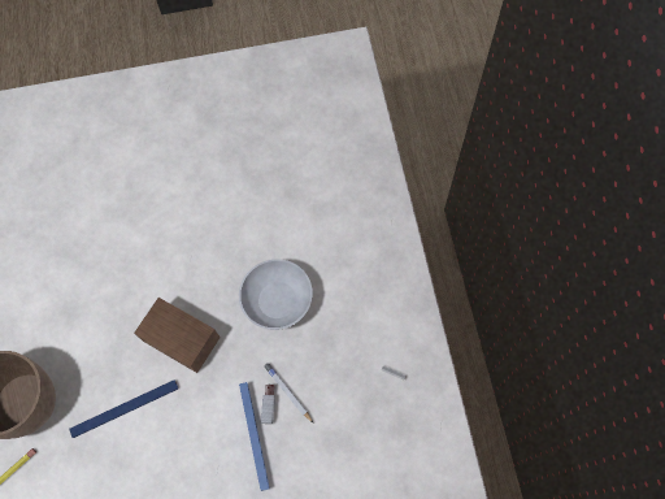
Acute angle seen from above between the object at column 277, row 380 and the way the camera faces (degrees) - 36 deg
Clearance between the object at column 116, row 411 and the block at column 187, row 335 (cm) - 2.4 cm
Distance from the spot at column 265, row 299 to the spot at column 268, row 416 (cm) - 17.1 cm
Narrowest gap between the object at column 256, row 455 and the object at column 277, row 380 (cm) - 3.2 cm
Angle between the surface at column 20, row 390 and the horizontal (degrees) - 0 deg
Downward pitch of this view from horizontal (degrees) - 69 deg
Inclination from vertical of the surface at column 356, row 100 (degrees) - 90 deg
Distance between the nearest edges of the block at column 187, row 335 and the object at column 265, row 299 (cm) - 4.5 cm
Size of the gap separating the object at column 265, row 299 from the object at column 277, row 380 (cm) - 4.8 cm
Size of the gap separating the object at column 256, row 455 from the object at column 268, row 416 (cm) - 0.8 cm
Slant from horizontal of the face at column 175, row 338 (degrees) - 0 deg
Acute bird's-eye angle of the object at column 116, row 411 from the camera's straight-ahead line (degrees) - 68 deg
